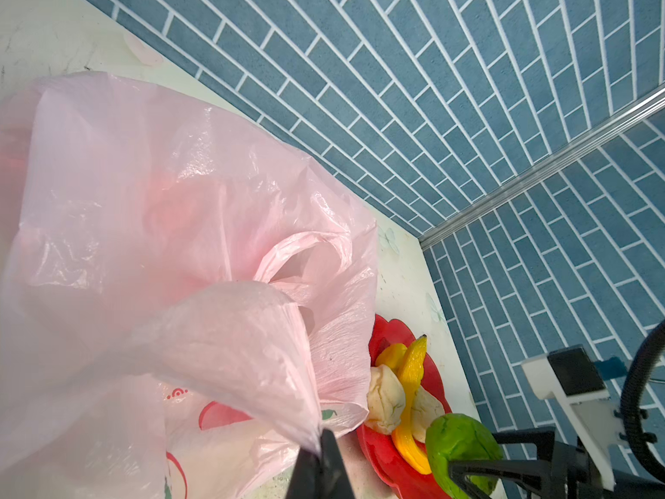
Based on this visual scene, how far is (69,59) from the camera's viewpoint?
33.8 cm

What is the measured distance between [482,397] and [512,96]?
2.224ft

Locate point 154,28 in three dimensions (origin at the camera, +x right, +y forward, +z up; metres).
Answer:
(-0.280, 0.468, 0.320)

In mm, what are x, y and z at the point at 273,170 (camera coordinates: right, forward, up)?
(-49, 238, 59)

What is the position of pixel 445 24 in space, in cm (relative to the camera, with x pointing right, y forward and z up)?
(19.1, 54.2, 35.6)

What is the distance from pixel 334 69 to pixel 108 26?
0.347 m

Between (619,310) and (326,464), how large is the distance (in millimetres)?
846

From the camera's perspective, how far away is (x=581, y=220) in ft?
2.473

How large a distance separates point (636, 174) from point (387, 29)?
2.133ft

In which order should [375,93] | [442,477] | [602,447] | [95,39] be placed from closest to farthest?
[602,447] → [442,477] → [95,39] → [375,93]

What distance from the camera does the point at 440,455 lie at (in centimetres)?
29.3

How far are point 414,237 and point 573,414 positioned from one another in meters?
0.745

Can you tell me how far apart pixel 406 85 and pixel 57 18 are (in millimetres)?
539

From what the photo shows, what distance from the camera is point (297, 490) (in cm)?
6.4

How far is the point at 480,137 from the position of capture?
2.435 feet

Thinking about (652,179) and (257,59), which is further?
(652,179)

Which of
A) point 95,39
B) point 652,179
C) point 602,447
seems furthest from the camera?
point 652,179

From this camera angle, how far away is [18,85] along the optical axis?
0.280 meters

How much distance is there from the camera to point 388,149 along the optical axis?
0.718 metres

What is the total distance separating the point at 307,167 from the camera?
0.851 feet

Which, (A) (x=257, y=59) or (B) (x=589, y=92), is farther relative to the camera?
(B) (x=589, y=92)

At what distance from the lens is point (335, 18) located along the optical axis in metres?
0.504

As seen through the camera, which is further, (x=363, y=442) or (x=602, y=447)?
(x=363, y=442)
